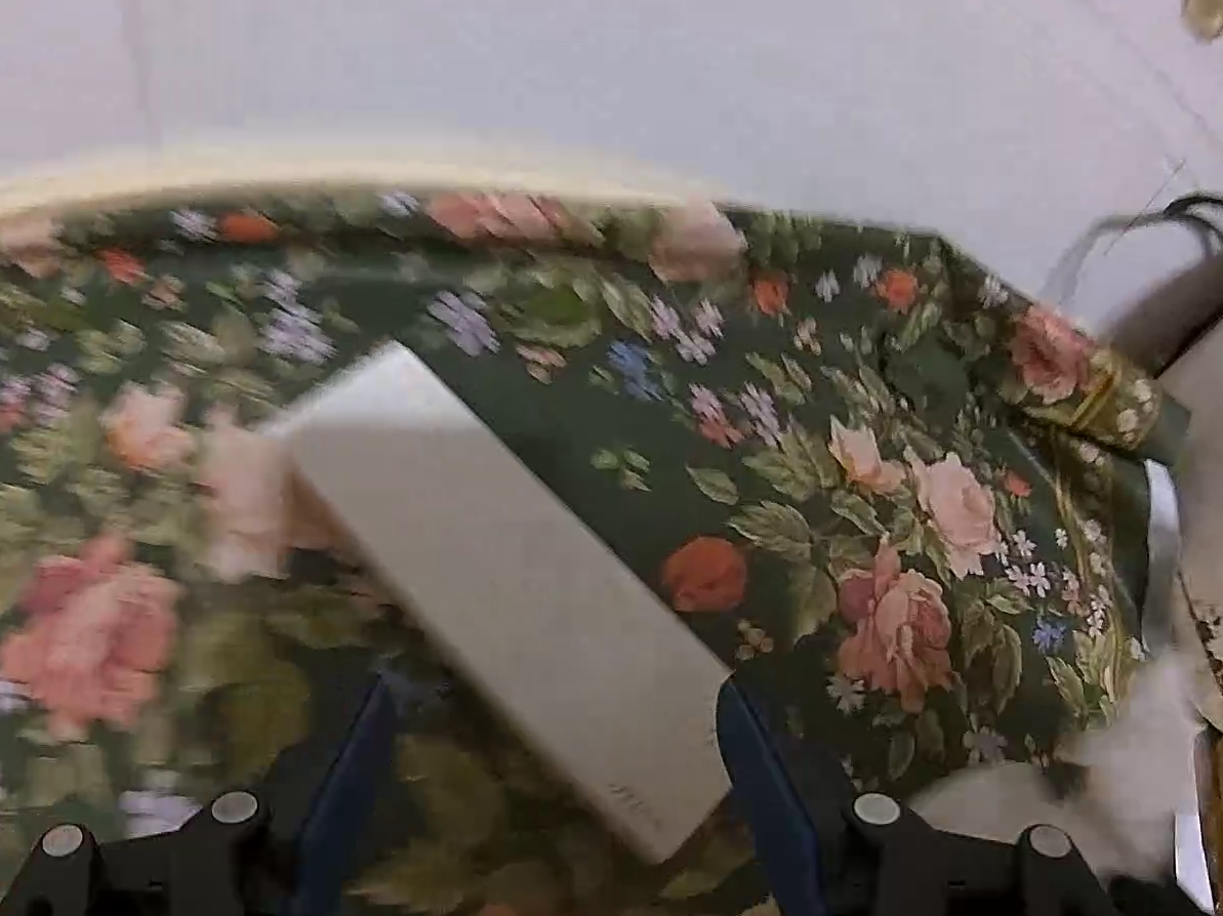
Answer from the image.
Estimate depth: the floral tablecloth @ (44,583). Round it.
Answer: I'd say 14 centimetres.
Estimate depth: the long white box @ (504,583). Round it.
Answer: I'd say 16 centimetres.
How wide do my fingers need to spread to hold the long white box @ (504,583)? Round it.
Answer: It's about 5 centimetres across.
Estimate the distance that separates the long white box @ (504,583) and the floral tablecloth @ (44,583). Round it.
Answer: I get 14 centimetres.
